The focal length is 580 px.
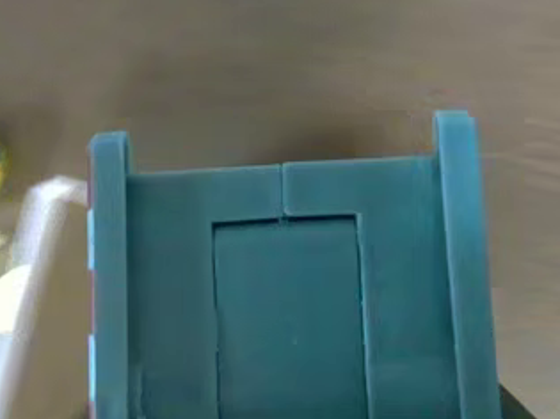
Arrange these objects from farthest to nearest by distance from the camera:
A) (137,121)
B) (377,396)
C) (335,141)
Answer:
(137,121) > (335,141) > (377,396)

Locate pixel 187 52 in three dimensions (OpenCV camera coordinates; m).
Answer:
(-0.061, -0.104, 0.382)

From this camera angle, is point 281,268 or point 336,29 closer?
point 281,268

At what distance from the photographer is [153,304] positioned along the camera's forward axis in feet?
0.236

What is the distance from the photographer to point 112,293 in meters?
0.071

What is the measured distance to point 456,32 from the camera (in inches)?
12.19

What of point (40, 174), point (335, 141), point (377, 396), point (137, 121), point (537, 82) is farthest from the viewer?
point (40, 174)

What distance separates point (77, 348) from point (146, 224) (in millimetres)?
348

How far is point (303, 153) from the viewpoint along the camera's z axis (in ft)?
1.108

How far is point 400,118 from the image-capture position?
316 mm

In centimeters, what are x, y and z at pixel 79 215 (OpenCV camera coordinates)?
(-13.9, 0.4, 40.2)

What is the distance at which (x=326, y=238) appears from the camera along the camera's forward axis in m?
0.074

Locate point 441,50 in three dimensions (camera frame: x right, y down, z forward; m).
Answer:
(0.088, -0.087, 0.312)

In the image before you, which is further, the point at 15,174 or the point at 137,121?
the point at 15,174

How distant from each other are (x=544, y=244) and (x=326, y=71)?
0.505ft

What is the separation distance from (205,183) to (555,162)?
0.253 m

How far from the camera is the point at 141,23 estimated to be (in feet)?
1.320

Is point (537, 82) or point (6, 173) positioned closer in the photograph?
point (537, 82)

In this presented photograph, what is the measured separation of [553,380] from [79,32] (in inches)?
15.04

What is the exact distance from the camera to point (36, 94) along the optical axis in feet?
1.427

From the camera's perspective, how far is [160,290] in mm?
72

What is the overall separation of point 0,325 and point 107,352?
397 mm

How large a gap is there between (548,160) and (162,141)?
233mm
